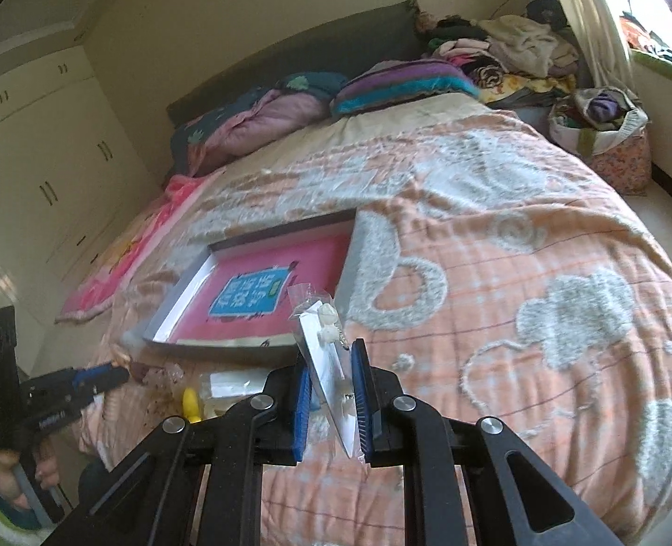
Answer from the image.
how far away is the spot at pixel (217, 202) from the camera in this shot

roughly 79.4cm

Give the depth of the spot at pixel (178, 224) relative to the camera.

roughly 87.3cm

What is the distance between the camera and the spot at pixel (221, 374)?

roughly 25.9cm

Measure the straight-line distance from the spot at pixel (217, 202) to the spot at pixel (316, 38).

roughly 162.9cm

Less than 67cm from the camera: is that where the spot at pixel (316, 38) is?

nope

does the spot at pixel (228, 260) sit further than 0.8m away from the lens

nope

